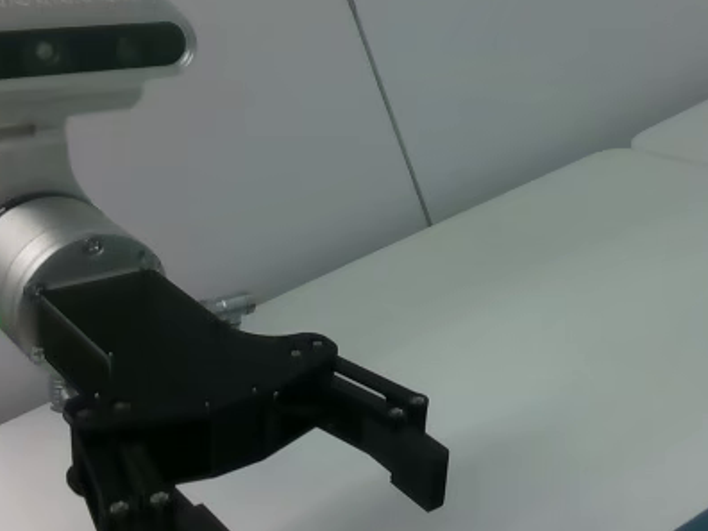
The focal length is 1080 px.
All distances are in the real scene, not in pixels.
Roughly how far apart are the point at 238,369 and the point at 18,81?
0.400ft

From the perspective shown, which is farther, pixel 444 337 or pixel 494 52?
pixel 494 52

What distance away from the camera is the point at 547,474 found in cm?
49.9

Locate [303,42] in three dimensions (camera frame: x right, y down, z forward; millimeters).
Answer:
(-41, -179, 872)

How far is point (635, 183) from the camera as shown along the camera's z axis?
0.803 metres

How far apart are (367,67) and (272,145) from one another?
0.332 feet

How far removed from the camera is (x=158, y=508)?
0.309 m

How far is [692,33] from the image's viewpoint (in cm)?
94.7

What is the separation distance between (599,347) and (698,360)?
68 millimetres

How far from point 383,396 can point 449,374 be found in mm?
267

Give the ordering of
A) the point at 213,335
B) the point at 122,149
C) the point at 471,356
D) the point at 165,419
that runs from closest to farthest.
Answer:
the point at 165,419
the point at 213,335
the point at 471,356
the point at 122,149

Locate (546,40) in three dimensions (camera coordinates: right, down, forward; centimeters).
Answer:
(16.4, -19.3, 91.7)

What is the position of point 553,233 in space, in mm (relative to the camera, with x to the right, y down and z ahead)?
(144, -23, 776)

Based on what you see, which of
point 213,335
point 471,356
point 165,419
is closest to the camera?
point 165,419

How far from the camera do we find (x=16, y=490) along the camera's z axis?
0.710 meters

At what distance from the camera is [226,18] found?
85.2cm

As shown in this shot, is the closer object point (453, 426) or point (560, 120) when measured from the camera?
point (453, 426)

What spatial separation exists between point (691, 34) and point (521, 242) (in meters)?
0.305

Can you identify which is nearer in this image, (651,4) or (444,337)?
(444,337)

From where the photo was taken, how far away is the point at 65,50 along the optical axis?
378mm

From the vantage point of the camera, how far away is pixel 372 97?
2.943 ft

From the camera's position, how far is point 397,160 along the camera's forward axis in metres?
0.916

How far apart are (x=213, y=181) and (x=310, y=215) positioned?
0.278ft
